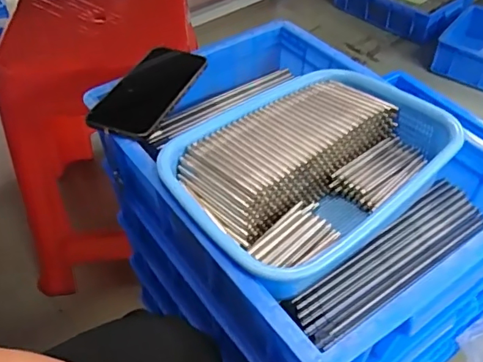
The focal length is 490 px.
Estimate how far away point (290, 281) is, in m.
0.47
